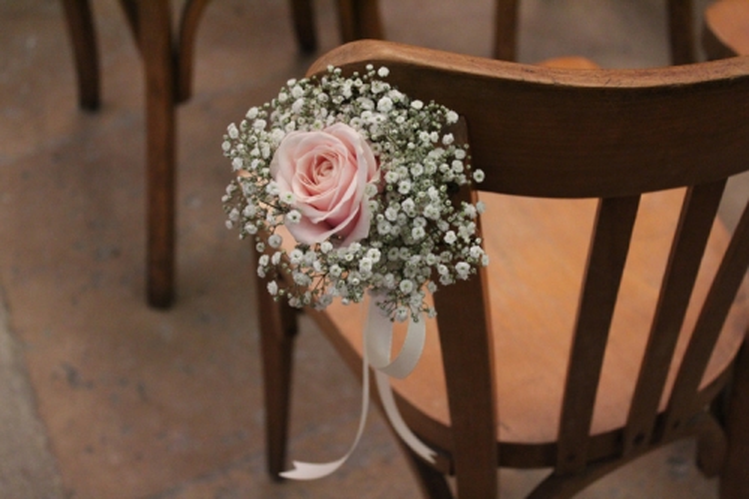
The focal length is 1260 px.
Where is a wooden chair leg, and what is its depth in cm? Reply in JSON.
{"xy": [276, 375], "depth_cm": 150.4}
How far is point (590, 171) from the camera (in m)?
0.884
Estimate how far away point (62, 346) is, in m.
1.862
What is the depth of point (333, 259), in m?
0.873
